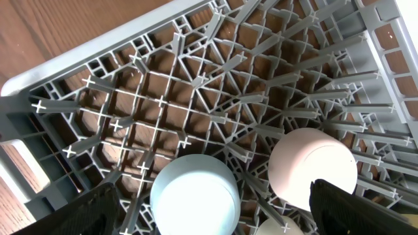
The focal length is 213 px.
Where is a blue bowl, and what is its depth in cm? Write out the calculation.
Position in the image: (194, 196)
Opposite edges: (150, 194), (238, 194)
Size in pixels = 238 - 150 = 88 px
Actual size ≈ 11.1 cm
Depth = focal length × actual size / size in pixels = 213 × 11.1 / 88 = 26.9 cm
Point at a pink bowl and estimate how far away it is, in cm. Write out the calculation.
Position in the image: (312, 167)
Opposite edges: (270, 183), (348, 150)
Size in pixels = √((348 - 270)² + (183 - 150)²) = 85 px
Actual size ≈ 11.4 cm
Depth = focal length × actual size / size in pixels = 213 × 11.4 / 85 = 28.6 cm
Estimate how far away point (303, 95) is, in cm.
35.8
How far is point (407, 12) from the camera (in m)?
0.289
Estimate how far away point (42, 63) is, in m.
0.291
